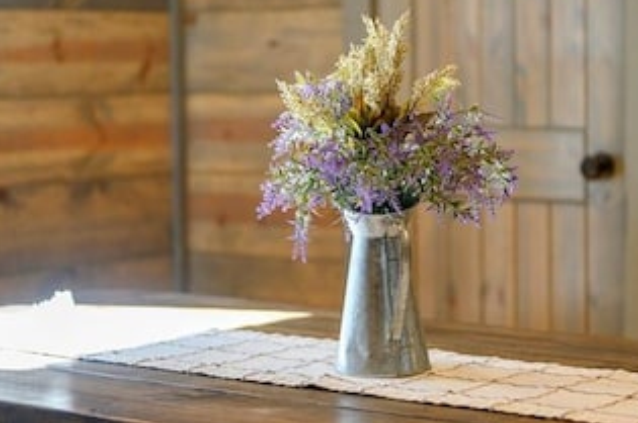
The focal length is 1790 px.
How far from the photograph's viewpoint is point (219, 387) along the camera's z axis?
8.44 feet

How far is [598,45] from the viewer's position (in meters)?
4.16

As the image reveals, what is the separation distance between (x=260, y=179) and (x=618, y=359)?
2.16 m

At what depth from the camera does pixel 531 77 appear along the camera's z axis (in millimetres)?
4278

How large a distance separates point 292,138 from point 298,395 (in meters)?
0.37

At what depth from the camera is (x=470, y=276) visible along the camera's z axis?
14.6 feet

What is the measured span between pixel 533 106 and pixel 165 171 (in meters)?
1.17

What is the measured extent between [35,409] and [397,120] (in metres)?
0.65

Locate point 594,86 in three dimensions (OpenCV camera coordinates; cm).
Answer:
(64, -29, 417)

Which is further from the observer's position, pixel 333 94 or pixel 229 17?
pixel 229 17

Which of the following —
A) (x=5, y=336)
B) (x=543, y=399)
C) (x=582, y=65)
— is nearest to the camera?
(x=543, y=399)

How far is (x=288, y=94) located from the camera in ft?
8.48

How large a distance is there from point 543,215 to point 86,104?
1253 mm

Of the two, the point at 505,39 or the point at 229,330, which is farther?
the point at 505,39

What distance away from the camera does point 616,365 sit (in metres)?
2.72

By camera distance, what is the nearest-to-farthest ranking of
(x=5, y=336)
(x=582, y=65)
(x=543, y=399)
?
(x=543, y=399) → (x=5, y=336) → (x=582, y=65)

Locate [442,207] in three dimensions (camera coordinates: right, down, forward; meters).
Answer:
(0.18, -0.01, 2.60)

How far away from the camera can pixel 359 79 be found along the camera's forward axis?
102 inches

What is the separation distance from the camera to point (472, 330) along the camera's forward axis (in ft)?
9.94

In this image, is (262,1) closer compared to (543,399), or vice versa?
(543,399)

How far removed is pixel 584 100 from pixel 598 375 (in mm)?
1650

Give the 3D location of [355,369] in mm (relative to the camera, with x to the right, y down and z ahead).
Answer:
(53, 229, 2620)

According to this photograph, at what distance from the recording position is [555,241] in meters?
4.28
